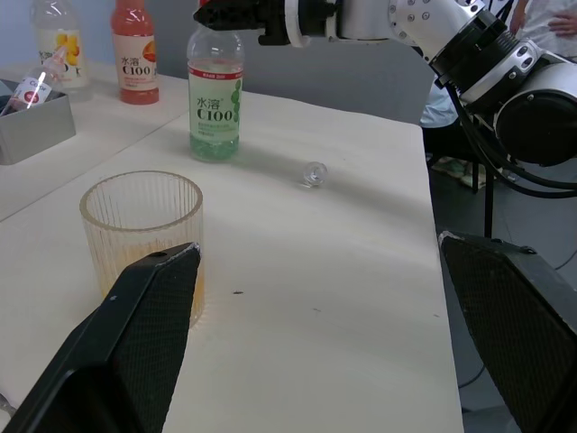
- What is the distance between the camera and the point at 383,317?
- Approximately 274mm
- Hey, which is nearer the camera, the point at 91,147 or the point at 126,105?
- The point at 91,147
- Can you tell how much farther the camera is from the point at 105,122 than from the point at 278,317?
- Approximately 245mm
